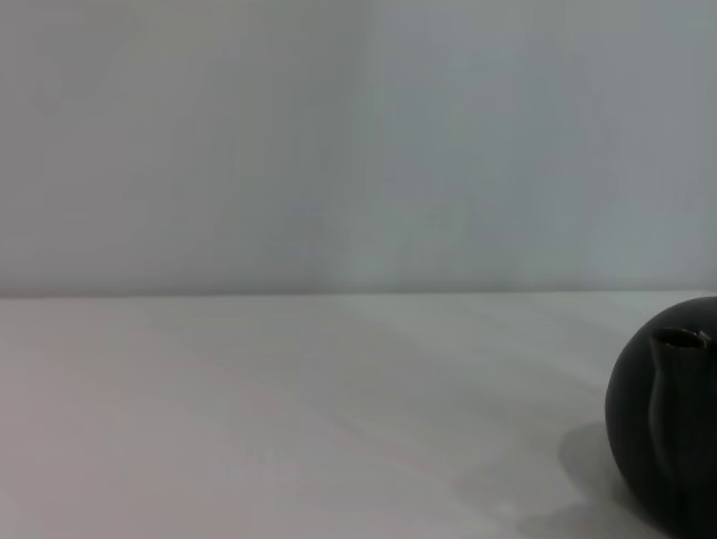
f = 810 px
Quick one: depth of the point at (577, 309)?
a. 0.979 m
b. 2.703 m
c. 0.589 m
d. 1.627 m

c

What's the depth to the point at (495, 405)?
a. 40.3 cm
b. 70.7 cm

a

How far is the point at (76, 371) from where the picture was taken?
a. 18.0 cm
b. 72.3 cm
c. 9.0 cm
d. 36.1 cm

d

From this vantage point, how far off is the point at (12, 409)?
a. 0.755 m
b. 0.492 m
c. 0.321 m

c

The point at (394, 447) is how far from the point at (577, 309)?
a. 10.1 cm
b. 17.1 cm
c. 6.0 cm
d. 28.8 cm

d

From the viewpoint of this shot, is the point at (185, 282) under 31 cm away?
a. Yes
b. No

b

